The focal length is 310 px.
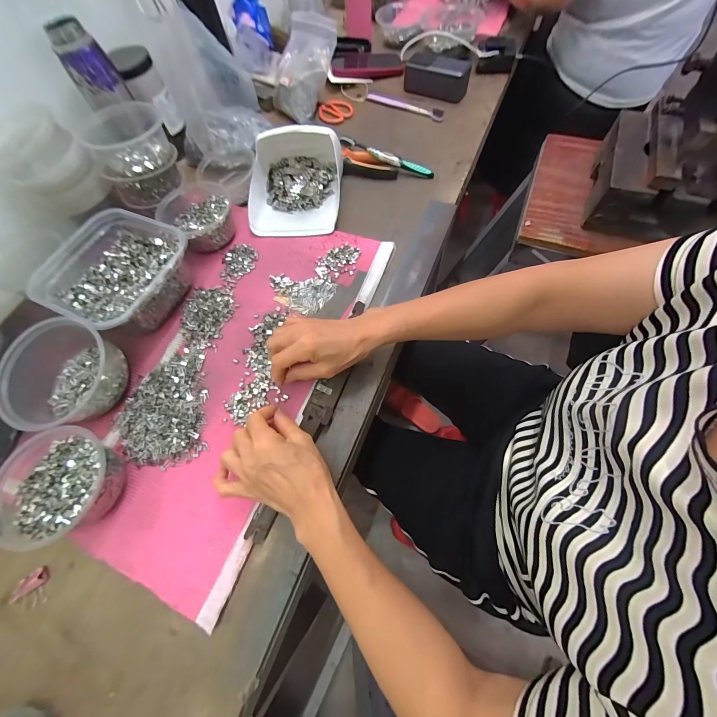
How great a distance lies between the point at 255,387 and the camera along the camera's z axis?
406 mm

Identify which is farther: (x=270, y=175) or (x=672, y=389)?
(x=270, y=175)

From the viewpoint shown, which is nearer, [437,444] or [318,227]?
[318,227]

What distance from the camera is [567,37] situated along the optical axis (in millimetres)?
771

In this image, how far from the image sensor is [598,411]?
0.253m

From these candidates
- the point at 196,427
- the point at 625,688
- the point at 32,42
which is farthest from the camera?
the point at 32,42

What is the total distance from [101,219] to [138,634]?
1.741 ft

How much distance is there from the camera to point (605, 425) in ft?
0.798

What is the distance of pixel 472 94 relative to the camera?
67.0cm

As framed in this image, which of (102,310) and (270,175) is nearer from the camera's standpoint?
(102,310)

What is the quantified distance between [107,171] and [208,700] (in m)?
0.671

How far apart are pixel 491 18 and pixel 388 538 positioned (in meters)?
1.409

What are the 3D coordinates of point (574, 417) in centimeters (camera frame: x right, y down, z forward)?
(19.6, 5.3, 28.1)

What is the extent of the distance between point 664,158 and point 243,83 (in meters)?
0.727

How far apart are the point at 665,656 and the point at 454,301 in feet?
0.980

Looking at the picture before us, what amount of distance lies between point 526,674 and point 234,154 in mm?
1317

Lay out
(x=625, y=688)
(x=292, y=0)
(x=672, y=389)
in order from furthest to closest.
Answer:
(x=292, y=0), (x=672, y=389), (x=625, y=688)

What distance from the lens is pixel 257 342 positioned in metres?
0.430

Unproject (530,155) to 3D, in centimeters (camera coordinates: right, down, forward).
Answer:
(59.0, -69.7, 106.7)

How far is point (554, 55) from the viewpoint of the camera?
79.0 centimetres

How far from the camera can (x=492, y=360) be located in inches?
22.10

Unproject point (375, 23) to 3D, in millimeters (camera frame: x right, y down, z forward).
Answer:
(41, -815, 756)

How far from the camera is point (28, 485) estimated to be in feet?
1.116
